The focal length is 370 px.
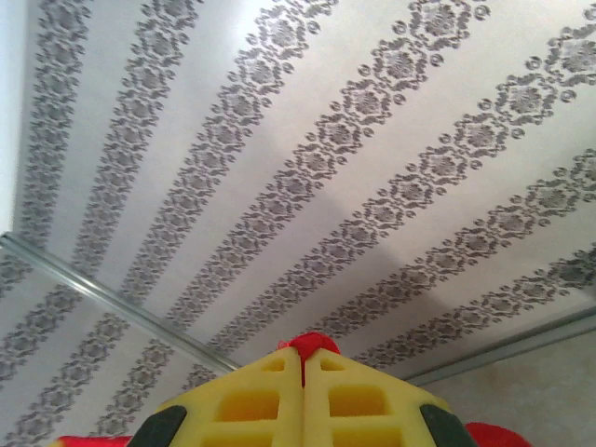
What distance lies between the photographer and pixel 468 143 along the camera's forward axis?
0.463m

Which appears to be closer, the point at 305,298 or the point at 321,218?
the point at 321,218

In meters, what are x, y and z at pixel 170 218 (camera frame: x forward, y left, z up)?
(0.716, 0.249, 0.018)

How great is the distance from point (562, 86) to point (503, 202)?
16.1 cm

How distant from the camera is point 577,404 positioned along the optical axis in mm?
499

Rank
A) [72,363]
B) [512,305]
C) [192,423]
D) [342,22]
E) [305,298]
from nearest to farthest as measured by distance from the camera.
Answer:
[192,423], [342,22], [512,305], [305,298], [72,363]

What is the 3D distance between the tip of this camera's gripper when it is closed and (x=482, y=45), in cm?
42.5

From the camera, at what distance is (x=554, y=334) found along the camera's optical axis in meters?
0.585

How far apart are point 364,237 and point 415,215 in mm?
94

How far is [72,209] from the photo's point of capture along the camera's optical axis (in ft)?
2.565

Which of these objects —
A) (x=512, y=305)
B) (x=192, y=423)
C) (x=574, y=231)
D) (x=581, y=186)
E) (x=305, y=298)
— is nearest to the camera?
(x=192, y=423)

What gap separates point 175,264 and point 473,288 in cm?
59.9

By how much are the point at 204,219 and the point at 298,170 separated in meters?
0.230

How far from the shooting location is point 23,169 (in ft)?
2.429

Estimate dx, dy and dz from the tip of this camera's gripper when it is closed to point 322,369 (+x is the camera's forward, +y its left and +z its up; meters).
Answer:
(-0.014, -0.005, 0.005)

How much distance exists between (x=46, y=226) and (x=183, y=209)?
15.97 inches

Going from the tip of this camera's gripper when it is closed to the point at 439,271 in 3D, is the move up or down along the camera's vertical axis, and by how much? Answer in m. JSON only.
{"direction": "down", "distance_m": 0.039}

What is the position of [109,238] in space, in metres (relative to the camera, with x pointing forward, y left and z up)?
(0.812, 0.421, -0.025)

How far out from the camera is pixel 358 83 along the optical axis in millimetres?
454

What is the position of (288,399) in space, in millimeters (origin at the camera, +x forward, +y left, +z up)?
(65, 2, -31)

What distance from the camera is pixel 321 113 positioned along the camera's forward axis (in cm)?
49.3

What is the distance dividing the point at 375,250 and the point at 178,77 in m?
0.408

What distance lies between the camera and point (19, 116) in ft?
2.121

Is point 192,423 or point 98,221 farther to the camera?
point 98,221

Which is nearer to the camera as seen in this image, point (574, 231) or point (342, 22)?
point (342, 22)

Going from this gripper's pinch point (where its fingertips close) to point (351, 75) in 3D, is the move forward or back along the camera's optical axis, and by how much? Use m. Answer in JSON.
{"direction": "forward", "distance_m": 0.357}

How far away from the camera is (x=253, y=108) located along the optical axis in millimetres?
517
